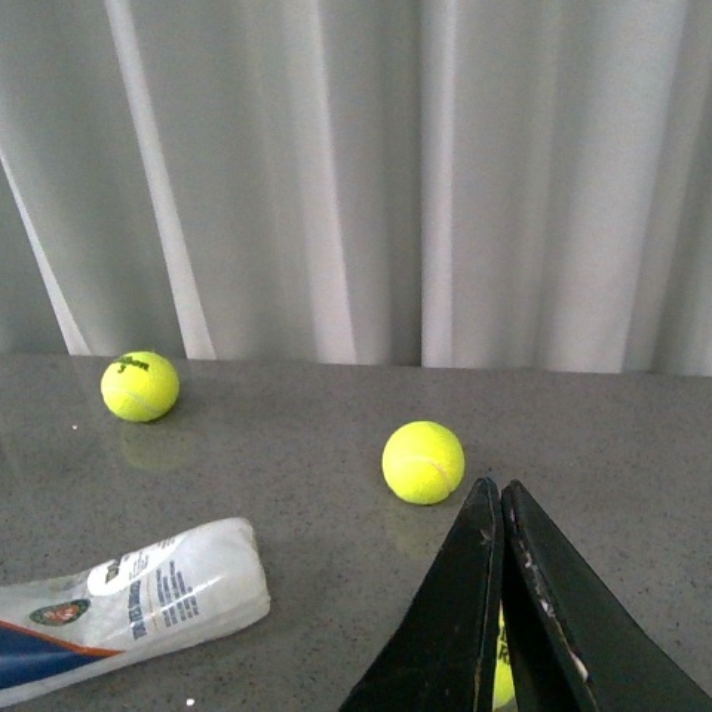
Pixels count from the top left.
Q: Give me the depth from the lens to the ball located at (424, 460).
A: 45.9 cm.
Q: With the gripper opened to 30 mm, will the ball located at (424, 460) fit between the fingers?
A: No.
